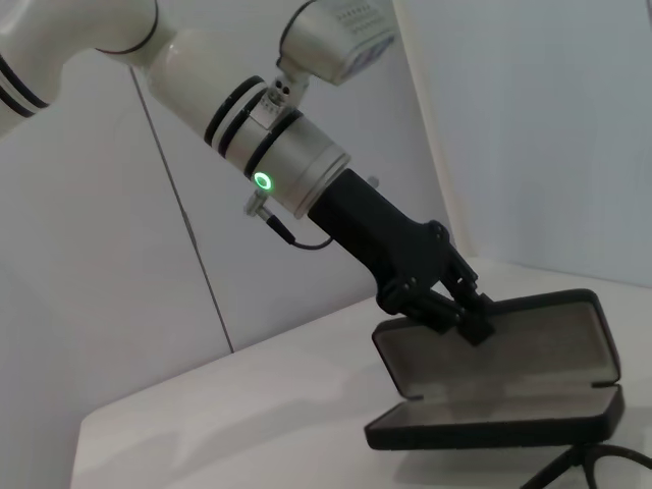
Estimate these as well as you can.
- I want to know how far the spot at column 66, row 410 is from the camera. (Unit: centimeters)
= 76.8
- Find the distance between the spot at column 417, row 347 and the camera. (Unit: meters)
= 0.484
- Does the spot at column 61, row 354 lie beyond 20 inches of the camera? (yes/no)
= yes
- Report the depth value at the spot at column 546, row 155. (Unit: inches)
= 28.3
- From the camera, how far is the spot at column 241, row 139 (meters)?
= 0.407
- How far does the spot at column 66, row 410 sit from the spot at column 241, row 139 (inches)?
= 20.7
